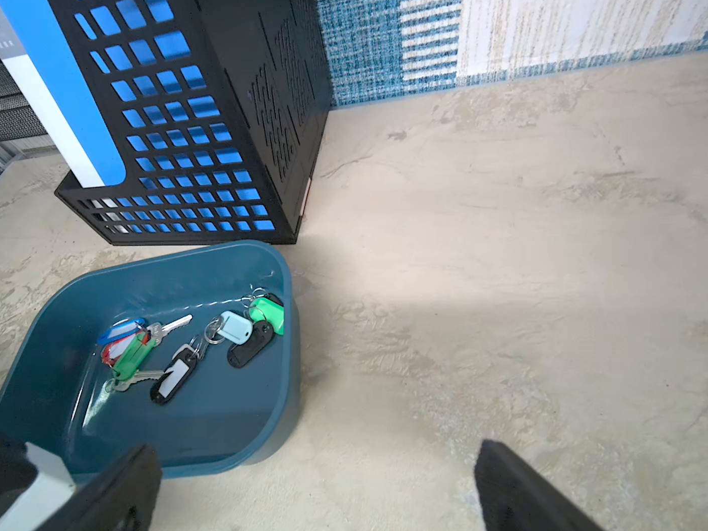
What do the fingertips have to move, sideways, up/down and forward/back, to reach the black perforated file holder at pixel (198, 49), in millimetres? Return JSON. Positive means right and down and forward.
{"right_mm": -80, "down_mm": -109, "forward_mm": 198}
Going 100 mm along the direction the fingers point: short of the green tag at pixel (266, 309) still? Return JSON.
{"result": true}
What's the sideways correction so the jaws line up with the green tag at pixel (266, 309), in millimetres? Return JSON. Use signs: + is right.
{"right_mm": -49}
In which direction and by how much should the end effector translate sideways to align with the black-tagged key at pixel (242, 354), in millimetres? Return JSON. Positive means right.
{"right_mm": -68}
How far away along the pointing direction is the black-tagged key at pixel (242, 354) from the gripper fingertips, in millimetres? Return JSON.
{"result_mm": 181}
